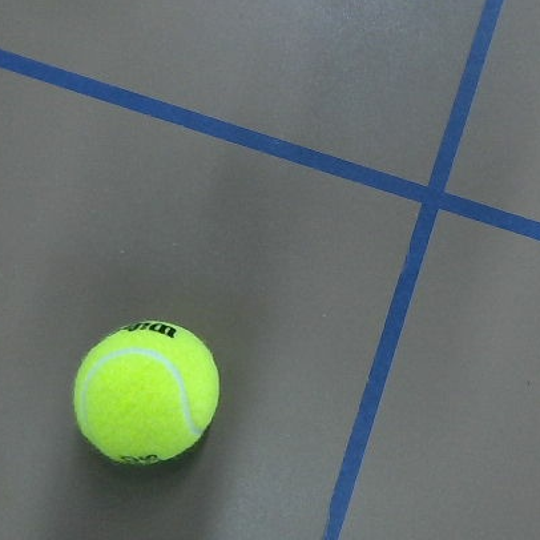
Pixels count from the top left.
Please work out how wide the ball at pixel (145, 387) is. 6.7 cm
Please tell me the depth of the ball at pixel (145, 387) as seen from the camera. 27.9 cm
